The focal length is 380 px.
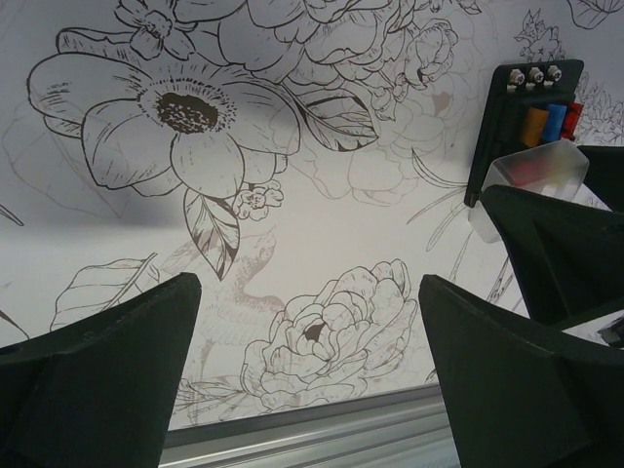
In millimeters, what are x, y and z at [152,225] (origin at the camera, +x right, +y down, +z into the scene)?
(-69, -4, 164)

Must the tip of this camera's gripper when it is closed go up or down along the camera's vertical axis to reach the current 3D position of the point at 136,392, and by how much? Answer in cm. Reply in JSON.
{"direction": "down", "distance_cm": 2.2}

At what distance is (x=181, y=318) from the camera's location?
0.13m

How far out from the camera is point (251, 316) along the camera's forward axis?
21.5 cm

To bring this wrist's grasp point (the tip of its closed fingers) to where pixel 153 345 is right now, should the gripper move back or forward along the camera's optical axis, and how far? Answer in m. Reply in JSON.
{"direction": "back", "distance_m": 0.043}

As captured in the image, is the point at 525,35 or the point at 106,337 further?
the point at 525,35

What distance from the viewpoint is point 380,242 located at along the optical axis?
23.2 centimetres

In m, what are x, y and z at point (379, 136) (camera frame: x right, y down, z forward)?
(0.034, -0.050, 0.194)

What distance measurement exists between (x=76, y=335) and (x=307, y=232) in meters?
0.13

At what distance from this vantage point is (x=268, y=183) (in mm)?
179

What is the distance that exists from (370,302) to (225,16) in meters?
0.19

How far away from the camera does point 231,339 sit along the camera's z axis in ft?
0.71

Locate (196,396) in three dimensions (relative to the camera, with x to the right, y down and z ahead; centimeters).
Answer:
(-6.9, 9.6, 22.6)

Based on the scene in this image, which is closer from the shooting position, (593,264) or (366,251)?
(593,264)

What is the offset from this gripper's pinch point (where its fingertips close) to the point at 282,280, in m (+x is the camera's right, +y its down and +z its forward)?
(-0.010, 0.007, 0.062)

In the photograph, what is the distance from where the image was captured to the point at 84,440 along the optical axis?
0.07m

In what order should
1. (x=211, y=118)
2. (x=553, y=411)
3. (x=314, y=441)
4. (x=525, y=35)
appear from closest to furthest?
(x=553, y=411)
(x=211, y=118)
(x=525, y=35)
(x=314, y=441)

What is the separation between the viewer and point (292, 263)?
21.0 cm

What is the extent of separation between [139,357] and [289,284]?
12.2cm

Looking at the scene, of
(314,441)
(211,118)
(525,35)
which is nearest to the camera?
(211,118)

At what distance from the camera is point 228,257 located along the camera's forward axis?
0.620 ft

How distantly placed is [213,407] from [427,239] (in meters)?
0.17

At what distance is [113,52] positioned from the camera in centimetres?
12.8

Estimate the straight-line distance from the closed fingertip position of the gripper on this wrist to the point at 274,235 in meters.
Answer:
0.05

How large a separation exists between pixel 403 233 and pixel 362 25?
0.398 feet
